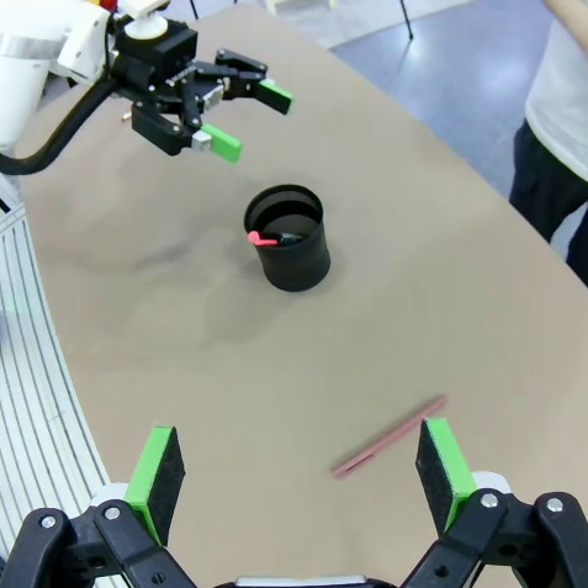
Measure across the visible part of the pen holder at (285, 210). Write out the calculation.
True size ≈ 12.3 cm
Edge pixels: (278, 185), (294, 291)
Apparent size = √((294 − 278)² + (291 − 185)²) = 107 px
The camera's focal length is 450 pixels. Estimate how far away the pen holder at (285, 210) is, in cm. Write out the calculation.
Distance = focal length × true size / apparent size = 450 × 12.3 / 107 = 51.7 cm
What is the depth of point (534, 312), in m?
0.467
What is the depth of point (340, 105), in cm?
64.6
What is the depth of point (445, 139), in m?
1.815
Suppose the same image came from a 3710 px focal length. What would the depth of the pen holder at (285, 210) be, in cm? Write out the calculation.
Distance = focal length × true size / apparent size = 3710 × 12.3 / 107 = 426.5 cm
